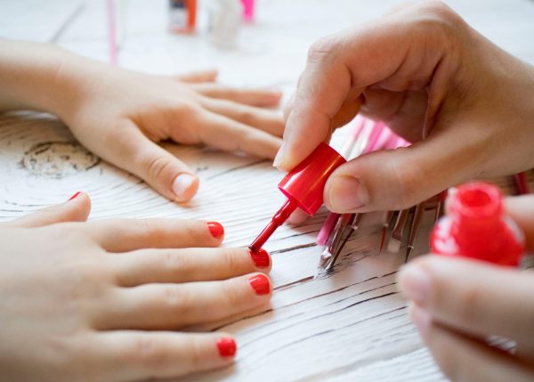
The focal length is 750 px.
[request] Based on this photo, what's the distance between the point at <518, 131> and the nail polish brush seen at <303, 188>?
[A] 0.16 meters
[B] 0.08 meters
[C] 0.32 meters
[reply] [B] 0.08 meters
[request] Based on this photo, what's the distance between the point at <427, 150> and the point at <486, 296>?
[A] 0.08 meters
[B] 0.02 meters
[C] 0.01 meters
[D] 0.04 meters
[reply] [A] 0.08 meters
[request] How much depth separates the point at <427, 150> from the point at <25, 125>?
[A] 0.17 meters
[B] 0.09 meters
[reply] [B] 0.09 meters
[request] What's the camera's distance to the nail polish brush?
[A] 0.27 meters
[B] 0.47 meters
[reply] [A] 0.27 meters
